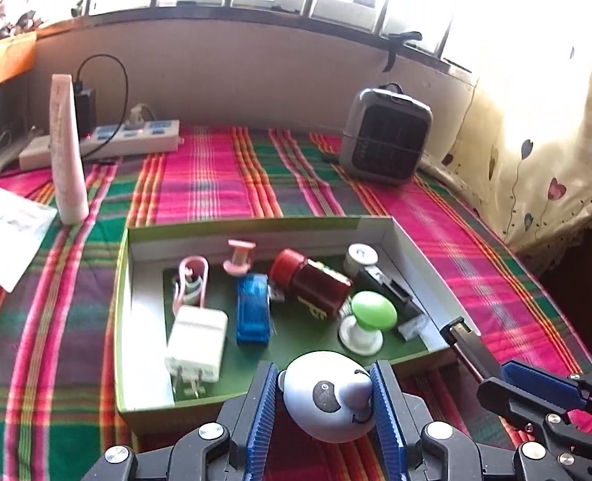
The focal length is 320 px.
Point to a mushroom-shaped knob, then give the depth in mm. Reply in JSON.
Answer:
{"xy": [366, 319], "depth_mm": 198}

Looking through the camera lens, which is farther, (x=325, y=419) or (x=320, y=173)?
(x=320, y=173)

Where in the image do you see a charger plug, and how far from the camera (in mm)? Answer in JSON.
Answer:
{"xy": [196, 343], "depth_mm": 172}

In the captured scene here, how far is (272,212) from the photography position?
33.6 cm

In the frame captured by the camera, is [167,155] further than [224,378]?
Yes

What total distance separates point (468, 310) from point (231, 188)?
283 mm

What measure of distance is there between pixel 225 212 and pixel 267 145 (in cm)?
21.7

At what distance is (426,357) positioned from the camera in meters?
0.18

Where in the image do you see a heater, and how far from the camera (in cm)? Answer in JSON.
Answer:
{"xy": [384, 139], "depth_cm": 41.5}

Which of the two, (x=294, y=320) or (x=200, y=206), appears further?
(x=200, y=206)

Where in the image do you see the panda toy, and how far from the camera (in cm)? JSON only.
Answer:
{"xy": [329, 396], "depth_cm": 10.3}

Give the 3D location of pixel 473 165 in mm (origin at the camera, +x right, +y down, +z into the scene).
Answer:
(377, -176, 607)

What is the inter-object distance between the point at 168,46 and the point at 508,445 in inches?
27.63

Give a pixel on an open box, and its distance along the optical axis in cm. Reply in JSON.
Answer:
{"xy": [121, 329], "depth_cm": 16.6}

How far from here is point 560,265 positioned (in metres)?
0.74

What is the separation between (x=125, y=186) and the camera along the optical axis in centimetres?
32.8

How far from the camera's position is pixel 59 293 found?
0.657 ft

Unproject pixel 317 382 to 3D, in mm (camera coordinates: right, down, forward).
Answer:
(8, 51, 108)

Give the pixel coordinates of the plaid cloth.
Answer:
(10,402)

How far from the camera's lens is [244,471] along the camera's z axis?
0.06 metres

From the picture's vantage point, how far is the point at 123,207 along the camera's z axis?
11.60 inches

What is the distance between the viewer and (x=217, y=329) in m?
0.18

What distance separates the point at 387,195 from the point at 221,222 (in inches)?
10.41
